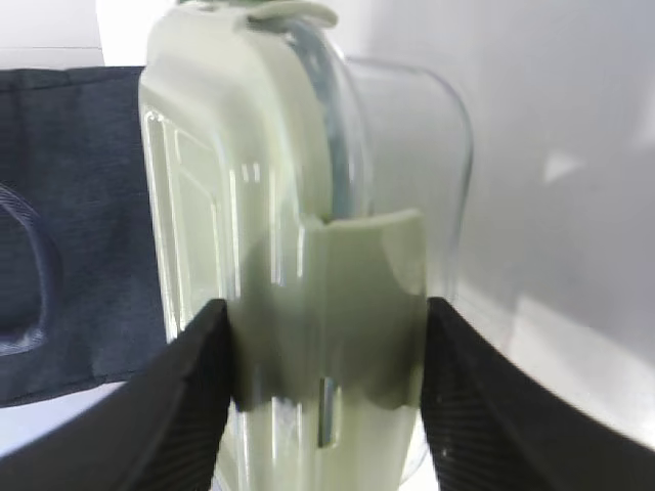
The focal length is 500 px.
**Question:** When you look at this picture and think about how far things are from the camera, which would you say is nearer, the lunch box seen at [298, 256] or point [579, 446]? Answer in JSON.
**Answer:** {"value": "point [579, 446]"}

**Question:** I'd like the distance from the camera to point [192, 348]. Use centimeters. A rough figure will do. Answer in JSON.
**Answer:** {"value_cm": 9}

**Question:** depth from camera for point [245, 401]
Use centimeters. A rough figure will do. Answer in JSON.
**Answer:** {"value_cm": 11}

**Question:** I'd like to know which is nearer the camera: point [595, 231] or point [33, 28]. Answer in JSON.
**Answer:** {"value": "point [595, 231]"}

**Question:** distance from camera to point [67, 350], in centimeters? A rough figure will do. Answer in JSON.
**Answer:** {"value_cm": 35}

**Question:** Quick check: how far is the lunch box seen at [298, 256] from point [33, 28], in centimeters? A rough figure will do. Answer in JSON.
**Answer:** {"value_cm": 121}

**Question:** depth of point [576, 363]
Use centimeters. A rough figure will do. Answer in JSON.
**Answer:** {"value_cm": 11}

